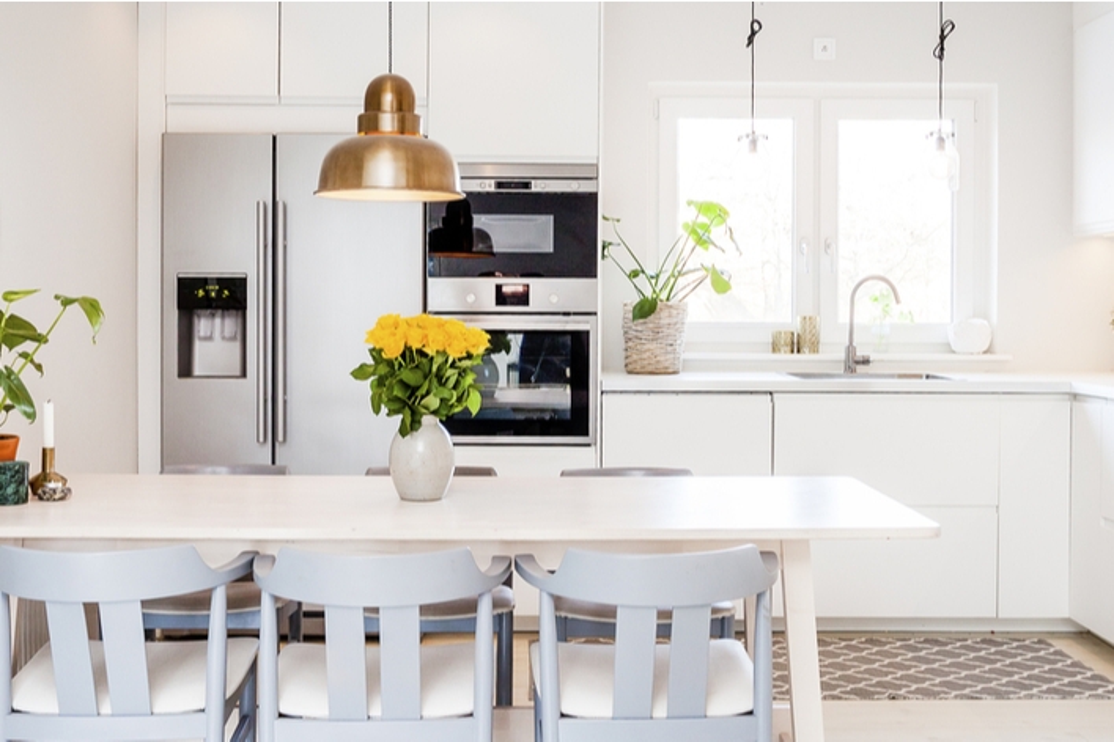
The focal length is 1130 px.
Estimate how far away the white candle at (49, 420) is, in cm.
261.5
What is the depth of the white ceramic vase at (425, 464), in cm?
252.1
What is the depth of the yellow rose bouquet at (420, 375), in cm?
249.6
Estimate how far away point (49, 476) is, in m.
2.507
